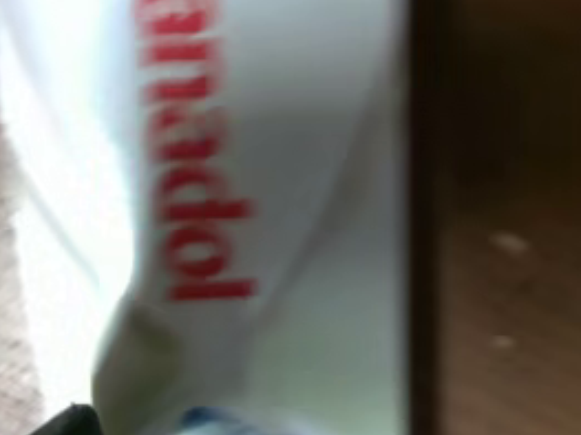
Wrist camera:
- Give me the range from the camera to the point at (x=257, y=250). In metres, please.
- 0.095 metres
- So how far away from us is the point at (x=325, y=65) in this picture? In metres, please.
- 0.090 metres
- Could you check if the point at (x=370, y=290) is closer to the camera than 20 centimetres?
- Yep
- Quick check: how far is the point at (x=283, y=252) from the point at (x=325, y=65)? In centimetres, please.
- 2.5 centimetres
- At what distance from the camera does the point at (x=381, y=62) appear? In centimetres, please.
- 9.1 centimetres
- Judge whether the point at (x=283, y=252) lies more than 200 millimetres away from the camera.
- Nope
